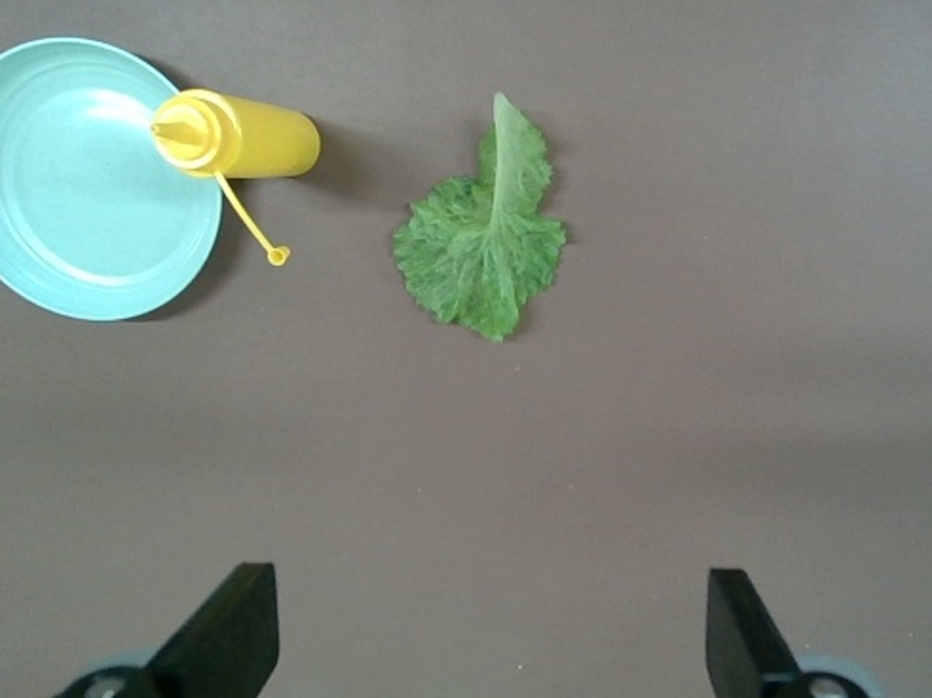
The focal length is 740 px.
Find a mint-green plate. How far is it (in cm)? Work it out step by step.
Location: (73, 209)
Opposite edges: (21, 47), (135, 316)
Apparent size = √((135 - 21)² + (316 - 47)²) = 292 px
Real size ≈ 19.9 cm
Distance from the camera = focal length × real size / apparent size = 740 × 19.9 / 292 = 50.4 cm
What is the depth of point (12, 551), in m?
0.612
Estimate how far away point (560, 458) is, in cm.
58.1
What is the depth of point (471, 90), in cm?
52.5
